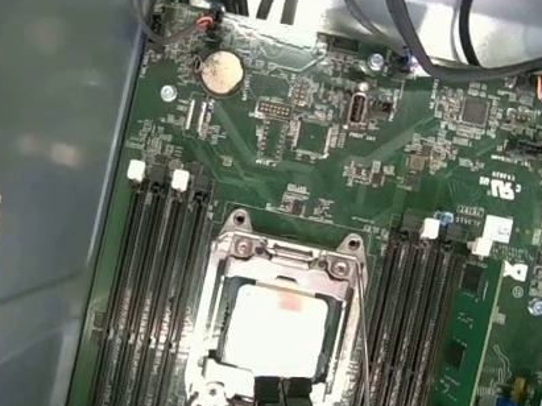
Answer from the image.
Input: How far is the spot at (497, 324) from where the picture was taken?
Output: 25.4 cm.
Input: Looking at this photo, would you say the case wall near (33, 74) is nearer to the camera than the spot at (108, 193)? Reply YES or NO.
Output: YES.
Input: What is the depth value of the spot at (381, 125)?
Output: 25.3 cm.
